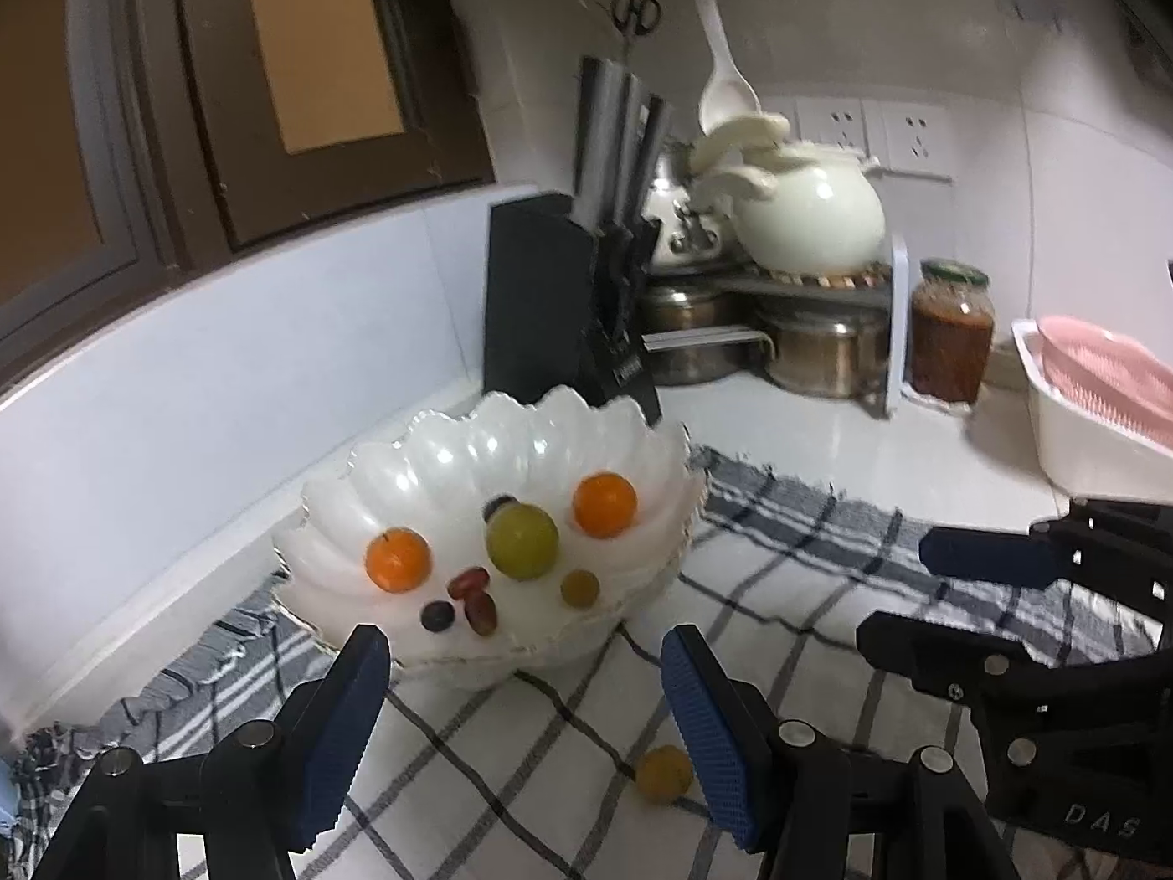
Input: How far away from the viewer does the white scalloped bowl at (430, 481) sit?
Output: 41.9 cm
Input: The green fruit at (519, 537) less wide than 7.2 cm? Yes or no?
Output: Yes
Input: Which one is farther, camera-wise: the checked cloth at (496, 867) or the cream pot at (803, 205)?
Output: The cream pot
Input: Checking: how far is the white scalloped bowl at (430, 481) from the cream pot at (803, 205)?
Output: 40.0 cm
